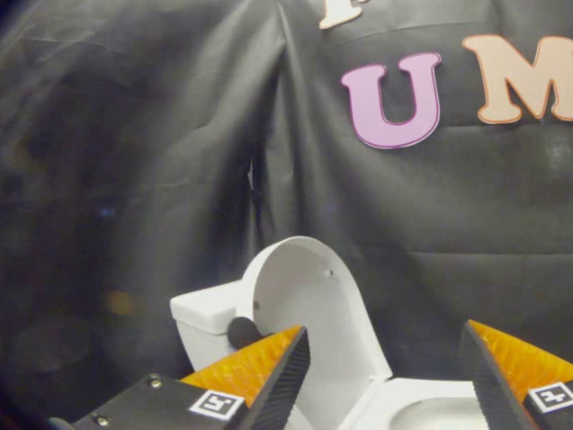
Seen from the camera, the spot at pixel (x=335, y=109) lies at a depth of 92.7 cm.
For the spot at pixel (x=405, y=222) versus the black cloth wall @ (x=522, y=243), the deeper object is the spot at pixel (x=405, y=222).
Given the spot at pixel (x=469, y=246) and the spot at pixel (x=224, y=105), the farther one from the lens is the spot at pixel (x=224, y=105).
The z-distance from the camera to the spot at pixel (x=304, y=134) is 97.9 cm.
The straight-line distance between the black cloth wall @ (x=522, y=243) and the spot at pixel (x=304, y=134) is 78.7 cm.
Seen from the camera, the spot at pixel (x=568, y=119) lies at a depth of 46.6 cm.
